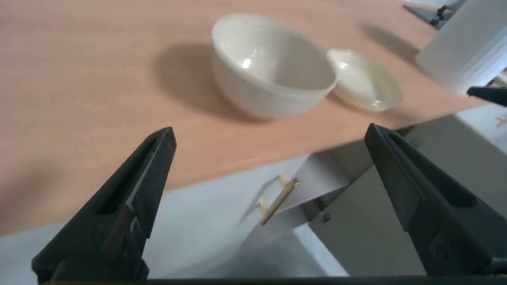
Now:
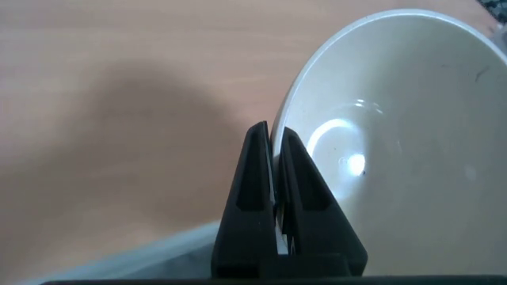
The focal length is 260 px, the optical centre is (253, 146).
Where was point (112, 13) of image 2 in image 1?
[129, 22]
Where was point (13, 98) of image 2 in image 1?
[60, 74]
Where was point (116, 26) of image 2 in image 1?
[134, 30]
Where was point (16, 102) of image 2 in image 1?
[63, 76]
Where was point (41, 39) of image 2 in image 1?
[76, 37]
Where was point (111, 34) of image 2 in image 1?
[131, 35]
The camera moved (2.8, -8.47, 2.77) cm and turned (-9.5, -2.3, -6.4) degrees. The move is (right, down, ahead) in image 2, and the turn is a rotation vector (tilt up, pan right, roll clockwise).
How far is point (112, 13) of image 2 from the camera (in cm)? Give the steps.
Same point in image 1: (129, 22)
Lens distortion: small
Corrected for the turn = (129, 22) rotated by (9.5, 2.3, 6.4) degrees = (148, -47)
Parallax in y = -47 - 13 = -60 px
Pixels from centre = -47 - 146 = -193 px
Depth = (focal length * move down - pixels from centre * move ahead) / parallax = (260 * (-8.47) - (-193) * 2.77) / (-60) = (-2202.2 - (-534.61)) / (-60) = -1667.59 / (-60) = 27.8 cm
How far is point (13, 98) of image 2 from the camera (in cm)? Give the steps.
Same point in image 1: (60, 74)
Lens distortion: small
Corrected for the turn = (60, 74) rotated by (9.5, 2.3, 6.4) degrees = (75, 6)
Parallax in y = 6 - 98 = -92 px
Pixels from centre = 6 - 146 = -140 px
Depth = (focal length * move down - pixels from centre * move ahead) / parallax = (260 * (-8.47) - (-140) * 2.77) / (-92) = (-2202.2 - (-387.8)) / (-92) = -1814.4 / (-92) = 19.7 cm
